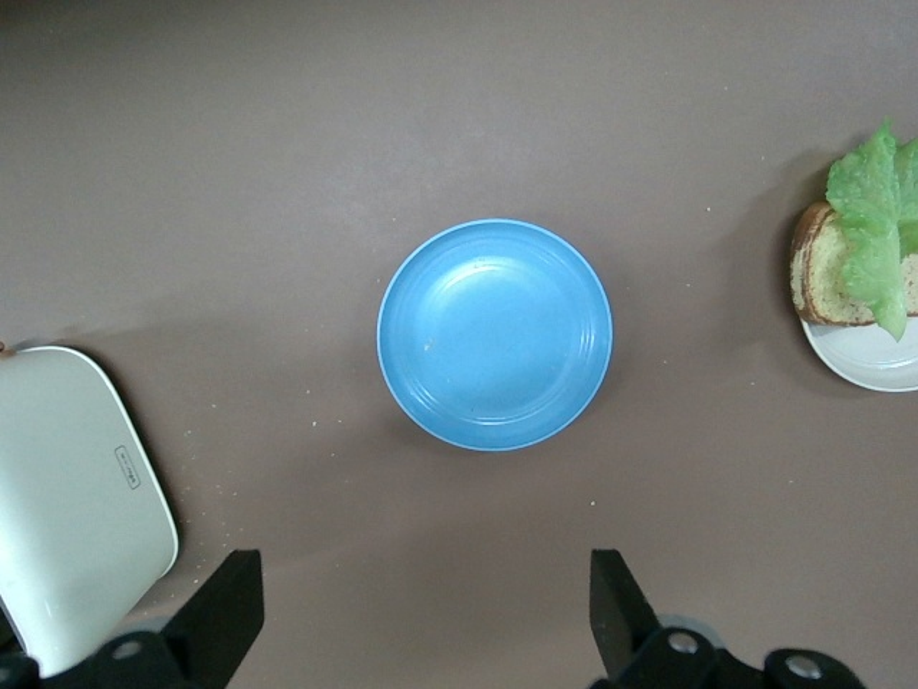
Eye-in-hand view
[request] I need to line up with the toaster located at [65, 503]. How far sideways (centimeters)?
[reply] left: 27.0 cm
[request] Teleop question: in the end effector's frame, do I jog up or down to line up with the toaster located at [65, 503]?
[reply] down
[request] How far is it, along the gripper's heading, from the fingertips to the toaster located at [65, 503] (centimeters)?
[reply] approximately 21.7 cm
